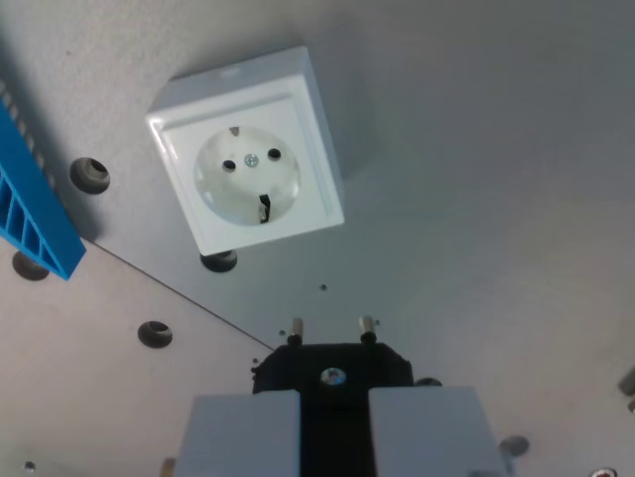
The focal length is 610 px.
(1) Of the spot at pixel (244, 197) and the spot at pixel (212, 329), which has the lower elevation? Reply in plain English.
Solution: It's the spot at pixel (212, 329).
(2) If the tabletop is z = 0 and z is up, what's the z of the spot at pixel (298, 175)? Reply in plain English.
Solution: Its height is 46 mm.
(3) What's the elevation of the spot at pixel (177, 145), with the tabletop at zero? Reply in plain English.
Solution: Its height is 49 mm.
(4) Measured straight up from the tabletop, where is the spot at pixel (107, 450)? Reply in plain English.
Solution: It's 0 mm up.
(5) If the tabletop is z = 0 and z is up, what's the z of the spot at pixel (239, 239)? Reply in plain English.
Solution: Its height is 49 mm.
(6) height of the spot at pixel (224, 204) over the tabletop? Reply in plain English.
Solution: It's 44 mm up.
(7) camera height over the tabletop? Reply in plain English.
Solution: It's 262 mm up.
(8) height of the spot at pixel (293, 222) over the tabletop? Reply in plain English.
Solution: It's 50 mm up.
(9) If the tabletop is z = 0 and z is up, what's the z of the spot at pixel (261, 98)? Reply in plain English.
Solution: Its height is 47 mm.
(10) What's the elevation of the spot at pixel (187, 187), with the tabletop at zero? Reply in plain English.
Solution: Its height is 49 mm.
